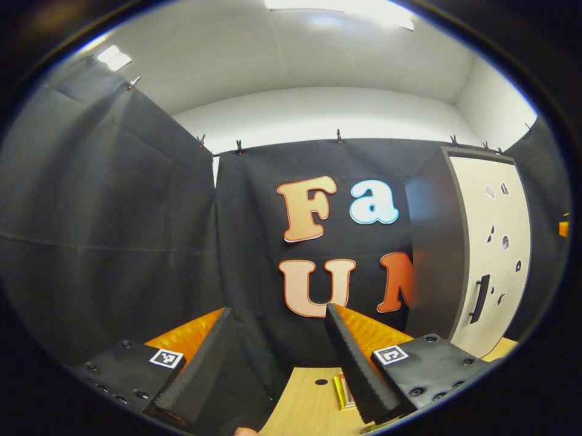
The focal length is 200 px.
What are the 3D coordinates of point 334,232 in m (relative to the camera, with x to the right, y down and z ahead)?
(0.186, 0.070, 0.799)

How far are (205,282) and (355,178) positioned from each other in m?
0.831

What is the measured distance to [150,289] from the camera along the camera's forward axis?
0.407m

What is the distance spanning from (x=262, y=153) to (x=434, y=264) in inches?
37.79

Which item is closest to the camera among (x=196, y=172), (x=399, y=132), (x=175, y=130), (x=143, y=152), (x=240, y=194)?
(x=143, y=152)

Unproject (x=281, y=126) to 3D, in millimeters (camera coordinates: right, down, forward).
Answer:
(-60, -778, 1310)

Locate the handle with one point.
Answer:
(481, 298)

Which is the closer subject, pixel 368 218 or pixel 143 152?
pixel 143 152

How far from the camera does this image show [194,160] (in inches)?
31.14

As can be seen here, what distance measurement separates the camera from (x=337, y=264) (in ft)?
2.443

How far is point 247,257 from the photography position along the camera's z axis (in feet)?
2.743

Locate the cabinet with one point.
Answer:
(487, 254)

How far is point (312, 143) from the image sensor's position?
955 millimetres

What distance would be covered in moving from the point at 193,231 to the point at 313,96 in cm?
155.5

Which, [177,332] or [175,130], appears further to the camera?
[175,130]

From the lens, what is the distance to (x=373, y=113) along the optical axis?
1286mm

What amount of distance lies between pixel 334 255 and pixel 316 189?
34.4cm

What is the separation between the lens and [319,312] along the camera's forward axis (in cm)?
70.6

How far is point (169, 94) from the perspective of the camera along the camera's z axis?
1304mm

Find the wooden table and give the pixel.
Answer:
(308,402)
